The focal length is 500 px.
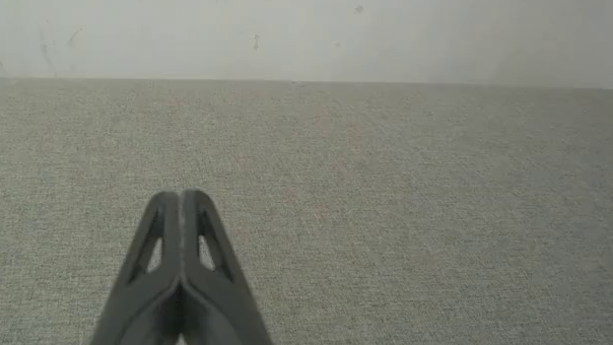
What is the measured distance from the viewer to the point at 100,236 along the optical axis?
10.53 inches

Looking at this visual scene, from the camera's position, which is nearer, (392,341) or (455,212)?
(392,341)

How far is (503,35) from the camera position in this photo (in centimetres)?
70.9

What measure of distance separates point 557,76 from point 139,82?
596 mm

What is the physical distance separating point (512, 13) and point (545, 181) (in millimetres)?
369

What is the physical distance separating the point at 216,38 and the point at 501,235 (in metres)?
0.40

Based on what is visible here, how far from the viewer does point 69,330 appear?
8.84 inches

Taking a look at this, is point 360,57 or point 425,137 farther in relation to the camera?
point 360,57

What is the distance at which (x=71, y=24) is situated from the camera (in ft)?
1.76

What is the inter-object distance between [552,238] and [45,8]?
525 mm

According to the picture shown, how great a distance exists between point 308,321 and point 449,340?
0.07 metres

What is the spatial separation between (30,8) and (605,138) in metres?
0.59

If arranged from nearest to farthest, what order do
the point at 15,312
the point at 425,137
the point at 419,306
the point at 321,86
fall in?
the point at 15,312 → the point at 419,306 → the point at 425,137 → the point at 321,86

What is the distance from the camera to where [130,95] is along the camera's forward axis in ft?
1.40

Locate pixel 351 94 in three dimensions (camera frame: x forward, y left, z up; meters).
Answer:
(0.501, -0.041, 0.075)

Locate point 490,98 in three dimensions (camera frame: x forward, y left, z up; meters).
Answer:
(0.537, -0.176, 0.074)

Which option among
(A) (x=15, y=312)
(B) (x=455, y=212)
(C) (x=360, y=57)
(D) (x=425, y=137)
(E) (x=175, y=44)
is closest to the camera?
(A) (x=15, y=312)

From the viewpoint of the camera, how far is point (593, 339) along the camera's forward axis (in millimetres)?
286

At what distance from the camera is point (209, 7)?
1.881 ft

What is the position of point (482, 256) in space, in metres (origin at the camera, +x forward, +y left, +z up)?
(0.316, -0.096, -0.047)

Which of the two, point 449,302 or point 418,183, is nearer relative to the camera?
point 449,302

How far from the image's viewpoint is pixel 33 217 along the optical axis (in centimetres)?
27.0

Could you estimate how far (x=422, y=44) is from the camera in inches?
26.87
